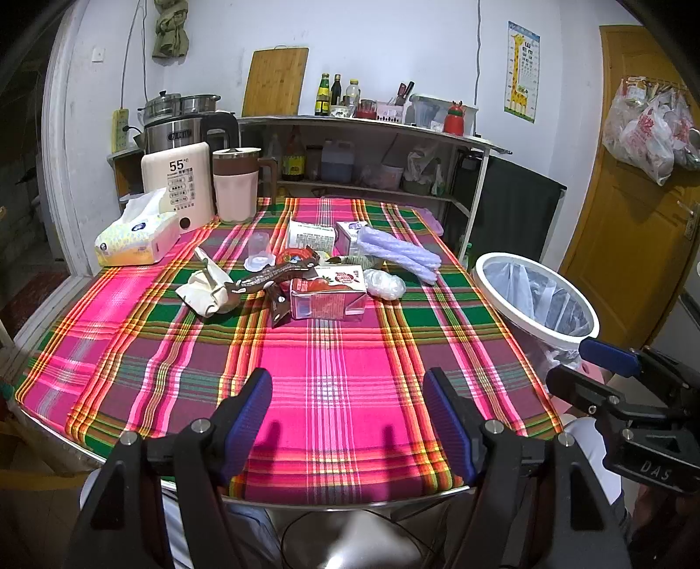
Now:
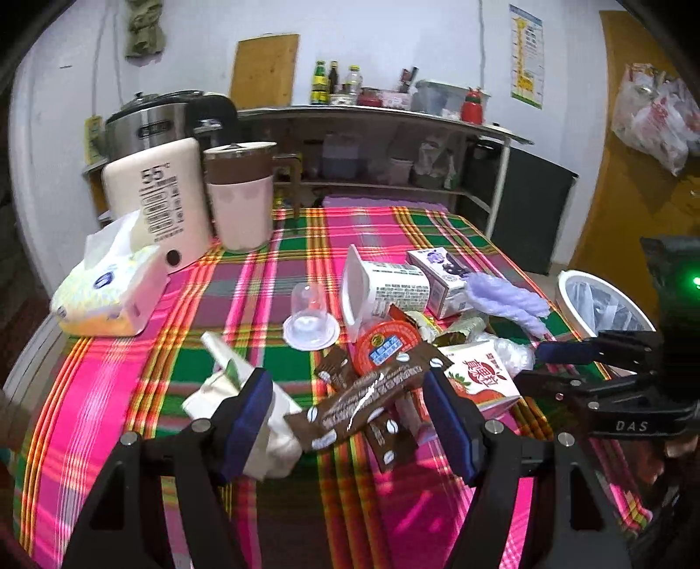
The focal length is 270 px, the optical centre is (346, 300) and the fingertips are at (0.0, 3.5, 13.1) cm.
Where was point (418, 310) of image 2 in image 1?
[325, 251]
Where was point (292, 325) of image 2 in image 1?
[250, 260]
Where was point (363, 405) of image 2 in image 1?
[264, 280]
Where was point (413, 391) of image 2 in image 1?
[295, 279]
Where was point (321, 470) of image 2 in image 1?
[239, 323]
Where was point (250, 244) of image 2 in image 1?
[238, 219]
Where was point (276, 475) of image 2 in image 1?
[212, 312]
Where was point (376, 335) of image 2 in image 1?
[286, 254]
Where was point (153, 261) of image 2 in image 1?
[172, 220]
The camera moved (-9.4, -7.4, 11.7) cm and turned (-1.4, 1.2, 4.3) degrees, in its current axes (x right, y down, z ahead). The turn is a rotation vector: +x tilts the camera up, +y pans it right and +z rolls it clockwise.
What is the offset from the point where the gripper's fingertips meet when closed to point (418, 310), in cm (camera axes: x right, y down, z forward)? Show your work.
Match in image 1: (325, 251)
Lens distortion: small
Without the rotation = (325, 251) rotated by (1.4, -1.2, -4.3) degrees = (315, 246)
Parallax in x = 315 - 418 = -103 px
Pixels from centre = 315 - 346 = -31 px
Depth = (focal length * move right - pixels from centre * move ahead) / parallax = (270 * (-9.4) - (-31) * 11.7) / (-103) = (-2538 - (-362.7)) / (-103) = -2175.3 / (-103) = 21.1 cm
Right of the camera = (x - centre x) * depth / focal length = (418 - 346) * 21.1 / 270 = 5.6 cm
Down from the camera = (y - centre y) * depth / focal length = (310 - 300) * 21.1 / 270 = 0.8 cm
From the fingertips = (right, down, depth) - fingertips = (5.6, 0.8, 21.1) - (0.0, 3.5, 13.1) = (5.6, -2.7, 8.0) cm
Between the fingers? no
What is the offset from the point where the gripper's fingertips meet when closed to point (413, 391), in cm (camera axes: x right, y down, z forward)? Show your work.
Match in image 1: (295, 279)
Lens distortion: small
Without the rotation = (295, 279) rotated by (1.4, -1.2, -4.3) degrees = (287, 276)
Parallax in x = 287 - 413 = -126 px
Pixels from centre = 287 - 346 = -59 px
Depth = (focal length * move right - pixels from centre * move ahead) / parallax = (270 * (-9.4) - (-59) * 11.7) / (-126) = (-2538 - (-690.3)) / (-126) = -1847.7 / (-126) = 14.7 cm
Right of the camera ~ 3.9 cm
Down from the camera ~ 5.2 cm
From the fingertips = (right, down, depth) - fingertips = (3.9, 5.2, 14.7) - (0.0, 3.5, 13.1) = (3.9, 1.7, 1.6) cm
Between the fingers? no
